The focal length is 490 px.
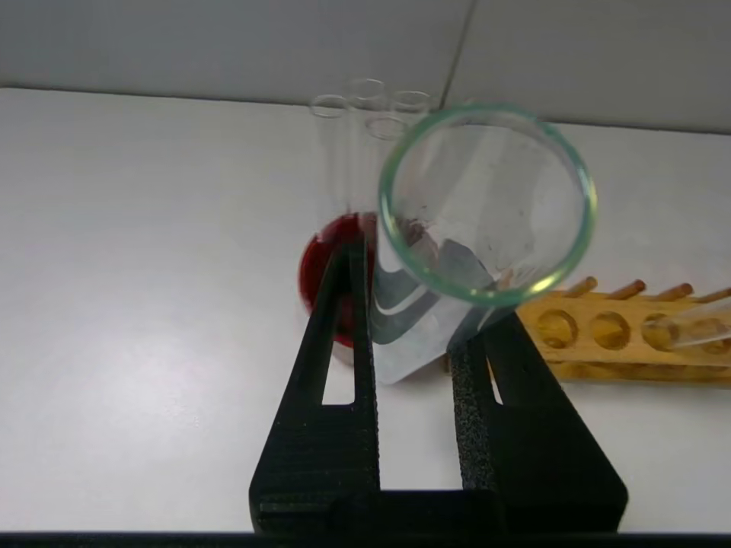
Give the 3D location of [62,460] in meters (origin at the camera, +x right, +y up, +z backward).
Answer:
(-0.199, -0.122, -0.319)

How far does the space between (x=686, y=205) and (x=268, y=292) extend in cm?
34.8

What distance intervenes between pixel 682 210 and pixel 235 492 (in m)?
0.407

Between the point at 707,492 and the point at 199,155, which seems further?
the point at 199,155

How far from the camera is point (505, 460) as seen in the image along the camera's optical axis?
7.2cm

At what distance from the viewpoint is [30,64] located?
393mm

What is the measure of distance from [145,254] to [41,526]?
7.46 inches

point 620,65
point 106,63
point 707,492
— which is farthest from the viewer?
point 106,63

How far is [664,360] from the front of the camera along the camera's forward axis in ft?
0.889

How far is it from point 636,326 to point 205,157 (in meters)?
0.338

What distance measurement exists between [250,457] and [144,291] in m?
0.144

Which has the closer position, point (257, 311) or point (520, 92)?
point (257, 311)

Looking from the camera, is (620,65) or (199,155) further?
(199,155)

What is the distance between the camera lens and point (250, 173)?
402mm

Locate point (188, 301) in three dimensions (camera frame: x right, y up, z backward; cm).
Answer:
(-13.1, -2.0, -36.2)

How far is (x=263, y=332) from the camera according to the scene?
0.356m

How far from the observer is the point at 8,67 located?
398mm

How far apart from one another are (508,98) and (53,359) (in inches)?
15.65

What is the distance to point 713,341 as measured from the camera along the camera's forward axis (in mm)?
278

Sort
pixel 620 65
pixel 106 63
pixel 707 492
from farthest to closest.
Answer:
1. pixel 106 63
2. pixel 620 65
3. pixel 707 492

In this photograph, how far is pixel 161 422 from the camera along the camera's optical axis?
331mm

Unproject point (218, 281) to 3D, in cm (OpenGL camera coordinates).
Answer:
(-11.0, -0.5, -36.8)

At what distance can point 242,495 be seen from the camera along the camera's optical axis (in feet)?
1.041
